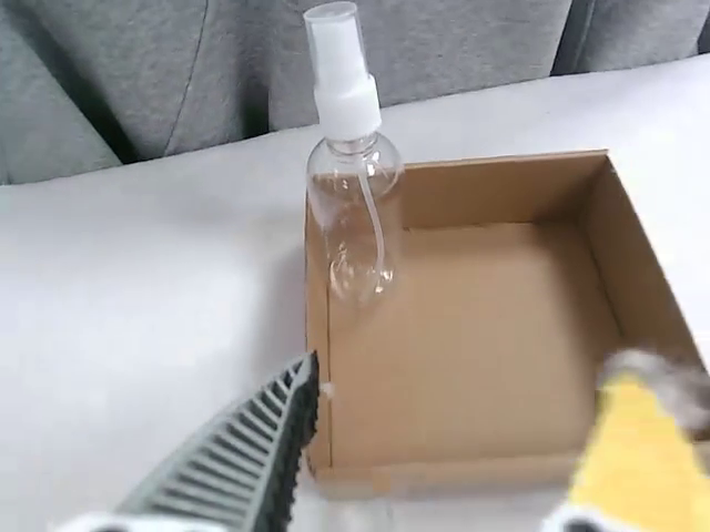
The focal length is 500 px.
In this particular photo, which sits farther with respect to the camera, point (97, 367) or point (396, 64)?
point (396, 64)

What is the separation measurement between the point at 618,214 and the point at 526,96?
14.7 cm

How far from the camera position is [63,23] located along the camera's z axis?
1.096ft

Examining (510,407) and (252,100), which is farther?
(252,100)

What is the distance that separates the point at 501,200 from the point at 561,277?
0.060 m

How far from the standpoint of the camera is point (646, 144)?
344 millimetres

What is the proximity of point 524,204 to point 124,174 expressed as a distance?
0.291m

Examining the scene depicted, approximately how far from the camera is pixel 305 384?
0.116m

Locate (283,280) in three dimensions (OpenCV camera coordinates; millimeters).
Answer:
(-47, 8, 321)

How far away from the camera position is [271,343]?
0.297m

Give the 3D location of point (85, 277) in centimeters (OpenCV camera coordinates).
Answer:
(-17.9, 0.6, 33.2)

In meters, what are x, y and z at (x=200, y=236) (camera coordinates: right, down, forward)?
(-0.107, -0.022, 0.342)

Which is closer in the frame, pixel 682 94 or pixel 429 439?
pixel 429 439

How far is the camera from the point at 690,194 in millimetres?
319

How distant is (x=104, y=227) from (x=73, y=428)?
5.55 inches

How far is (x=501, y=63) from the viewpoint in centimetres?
41.6

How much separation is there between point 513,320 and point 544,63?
9.41 inches

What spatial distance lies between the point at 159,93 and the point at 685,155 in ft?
1.250

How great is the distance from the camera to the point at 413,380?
0.281 meters

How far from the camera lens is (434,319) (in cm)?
29.8

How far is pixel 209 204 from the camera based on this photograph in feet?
1.171
